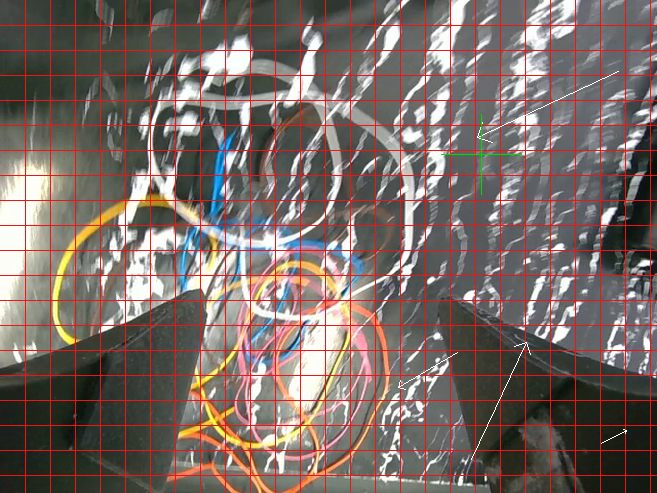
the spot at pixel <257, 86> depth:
27.7 cm.
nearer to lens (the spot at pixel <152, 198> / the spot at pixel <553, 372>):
The spot at pixel <553, 372>.
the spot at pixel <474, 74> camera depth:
36.5 cm.
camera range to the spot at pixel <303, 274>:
31.3 cm.
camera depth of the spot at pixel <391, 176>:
33.9 cm.
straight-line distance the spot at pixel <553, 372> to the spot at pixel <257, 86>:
26.0 cm.
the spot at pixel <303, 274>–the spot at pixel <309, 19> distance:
18.8 cm.
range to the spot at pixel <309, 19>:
28.8 cm.
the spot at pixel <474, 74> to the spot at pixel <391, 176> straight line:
13.0 cm.
